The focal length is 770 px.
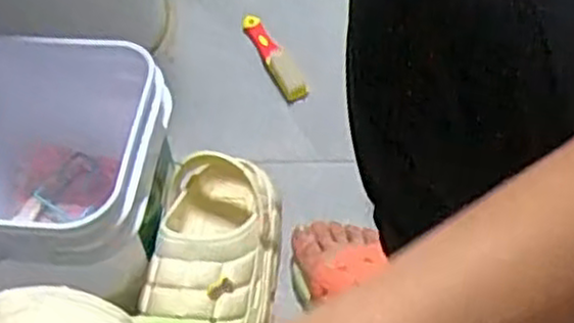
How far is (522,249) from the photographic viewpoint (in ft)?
0.926

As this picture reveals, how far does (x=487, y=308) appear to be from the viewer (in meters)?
0.281

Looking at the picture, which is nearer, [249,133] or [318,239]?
[318,239]

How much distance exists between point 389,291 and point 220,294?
16.51 inches

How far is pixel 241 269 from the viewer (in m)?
0.715

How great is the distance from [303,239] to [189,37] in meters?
0.365

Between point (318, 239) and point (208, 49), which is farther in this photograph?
point (208, 49)

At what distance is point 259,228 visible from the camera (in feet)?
2.447

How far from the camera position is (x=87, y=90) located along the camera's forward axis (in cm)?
75.4

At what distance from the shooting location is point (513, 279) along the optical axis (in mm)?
281

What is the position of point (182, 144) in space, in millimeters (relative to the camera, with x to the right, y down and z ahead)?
(-127, -20, 934)

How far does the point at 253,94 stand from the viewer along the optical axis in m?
0.937

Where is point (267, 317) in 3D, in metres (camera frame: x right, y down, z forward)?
(-0.019, 0.149, 0.739)

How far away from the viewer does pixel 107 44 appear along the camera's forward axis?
2.331 feet

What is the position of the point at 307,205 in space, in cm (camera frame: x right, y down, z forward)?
(2.4, 5.0, 87.2)

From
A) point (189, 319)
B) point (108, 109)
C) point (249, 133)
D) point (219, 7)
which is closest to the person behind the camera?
point (189, 319)

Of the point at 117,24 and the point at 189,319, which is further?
the point at 117,24

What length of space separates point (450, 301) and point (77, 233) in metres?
0.400

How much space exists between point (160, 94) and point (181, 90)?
9.63 inches

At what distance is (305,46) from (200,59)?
0.141m

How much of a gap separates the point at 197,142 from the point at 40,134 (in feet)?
0.640

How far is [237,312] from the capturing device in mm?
695

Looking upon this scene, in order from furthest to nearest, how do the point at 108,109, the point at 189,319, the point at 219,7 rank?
the point at 219,7, the point at 108,109, the point at 189,319
